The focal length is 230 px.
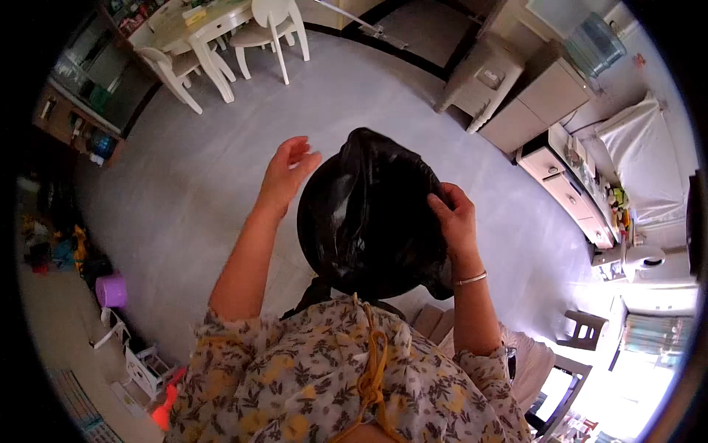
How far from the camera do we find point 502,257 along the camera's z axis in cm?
137.2

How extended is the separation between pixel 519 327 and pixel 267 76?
9.429 ft

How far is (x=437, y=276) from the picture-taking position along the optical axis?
0.339m

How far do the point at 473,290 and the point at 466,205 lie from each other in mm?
135

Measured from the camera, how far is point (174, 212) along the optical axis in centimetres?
118.1

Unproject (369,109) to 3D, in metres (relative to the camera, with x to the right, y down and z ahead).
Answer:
(0.069, -0.851, 1.470)

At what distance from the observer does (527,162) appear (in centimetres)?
133.5

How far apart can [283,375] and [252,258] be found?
0.165m

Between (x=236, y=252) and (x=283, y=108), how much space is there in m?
1.443

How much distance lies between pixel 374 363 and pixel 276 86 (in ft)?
5.924

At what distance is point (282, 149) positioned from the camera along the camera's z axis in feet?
1.037

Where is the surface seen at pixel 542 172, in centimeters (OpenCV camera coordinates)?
(146.5, -44.4, 133.5)

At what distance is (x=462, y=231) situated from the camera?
30.6 cm

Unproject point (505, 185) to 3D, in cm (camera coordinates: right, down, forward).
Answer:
(108.7, -31.9, 141.6)

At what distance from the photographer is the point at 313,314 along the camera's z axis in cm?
32.9

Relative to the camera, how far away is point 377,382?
17.1 centimetres

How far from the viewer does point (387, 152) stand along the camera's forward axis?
1.098 ft
